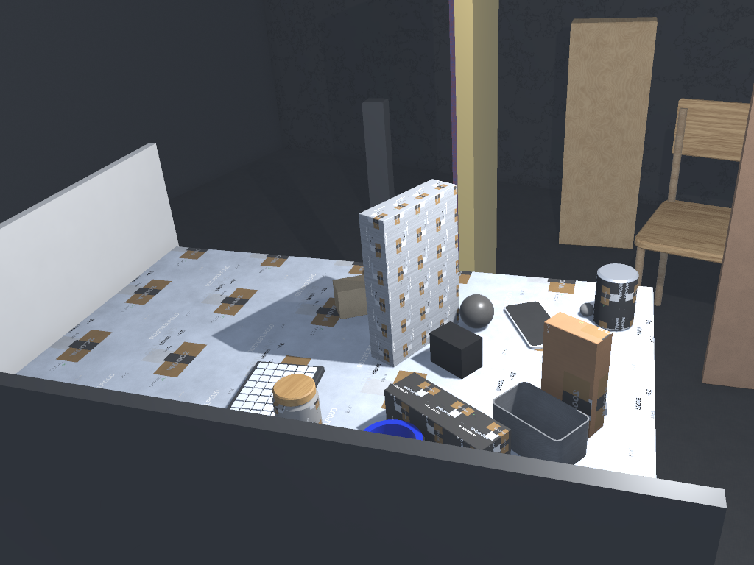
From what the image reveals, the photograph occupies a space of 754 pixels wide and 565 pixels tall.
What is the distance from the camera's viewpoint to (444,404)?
108.2 centimetres

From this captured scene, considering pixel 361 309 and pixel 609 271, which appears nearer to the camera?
pixel 609 271

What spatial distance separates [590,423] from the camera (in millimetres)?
1082

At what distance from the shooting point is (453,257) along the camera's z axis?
133.8 centimetres

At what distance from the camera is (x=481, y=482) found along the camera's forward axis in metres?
0.60

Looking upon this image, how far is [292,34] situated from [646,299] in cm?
383.7

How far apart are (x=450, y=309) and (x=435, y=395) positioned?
0.31m

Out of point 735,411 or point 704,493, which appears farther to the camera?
point 735,411

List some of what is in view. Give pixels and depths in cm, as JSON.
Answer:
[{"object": "box", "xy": [577, 365], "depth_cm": 105.7}]

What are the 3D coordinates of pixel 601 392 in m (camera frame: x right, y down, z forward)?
(0.337, 0.165, 1.074)

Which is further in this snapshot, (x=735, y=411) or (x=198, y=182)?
(x=198, y=182)

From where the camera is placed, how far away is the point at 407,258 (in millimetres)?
1235

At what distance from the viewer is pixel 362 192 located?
14.180 ft

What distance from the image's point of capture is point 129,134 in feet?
13.45

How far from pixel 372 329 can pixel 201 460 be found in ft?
2.03

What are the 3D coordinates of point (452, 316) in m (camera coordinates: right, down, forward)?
(0.147, 0.067, 1.393)

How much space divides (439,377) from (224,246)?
106.13 inches

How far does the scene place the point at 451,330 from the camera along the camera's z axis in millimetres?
1278
